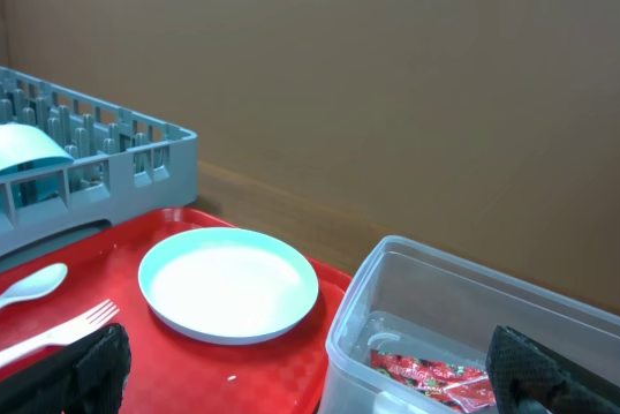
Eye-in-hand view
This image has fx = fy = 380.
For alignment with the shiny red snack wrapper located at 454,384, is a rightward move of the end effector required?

yes

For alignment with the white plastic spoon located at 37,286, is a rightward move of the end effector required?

no

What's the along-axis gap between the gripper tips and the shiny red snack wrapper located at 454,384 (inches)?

It's 6.2 in.

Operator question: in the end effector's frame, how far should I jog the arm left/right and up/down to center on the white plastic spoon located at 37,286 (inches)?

Move 9.7 in left and 5.3 in down.

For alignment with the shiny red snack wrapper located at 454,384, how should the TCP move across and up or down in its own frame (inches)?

Move 4.9 in right and 7.9 in down.

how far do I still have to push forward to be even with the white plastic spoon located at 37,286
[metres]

0.201 m forward.

